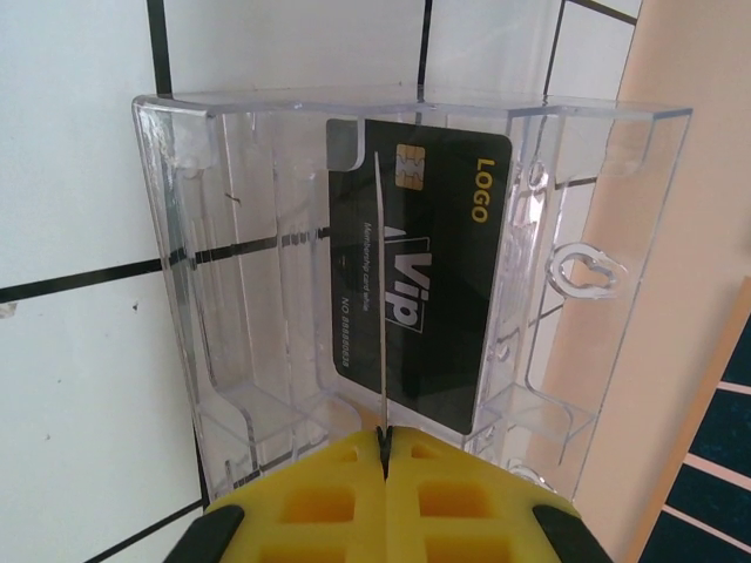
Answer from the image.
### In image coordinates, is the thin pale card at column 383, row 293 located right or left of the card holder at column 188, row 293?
Right.

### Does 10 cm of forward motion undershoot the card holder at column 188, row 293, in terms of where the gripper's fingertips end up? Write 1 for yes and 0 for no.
0

